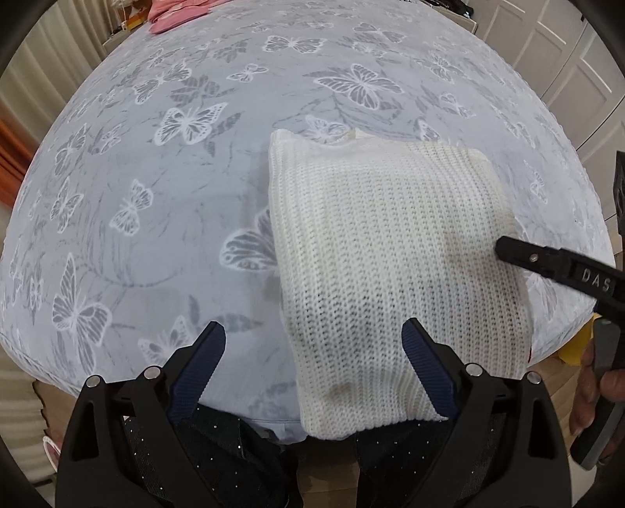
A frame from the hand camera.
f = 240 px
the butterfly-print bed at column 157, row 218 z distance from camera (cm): 23.0
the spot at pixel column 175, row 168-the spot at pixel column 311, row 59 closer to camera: spot at pixel column 175, row 168
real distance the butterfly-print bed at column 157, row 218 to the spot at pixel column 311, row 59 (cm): 37.0
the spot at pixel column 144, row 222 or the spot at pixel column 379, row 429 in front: spot at pixel column 379, row 429
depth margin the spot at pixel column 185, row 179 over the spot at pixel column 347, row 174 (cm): 7.6
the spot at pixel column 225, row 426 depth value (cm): 16.5
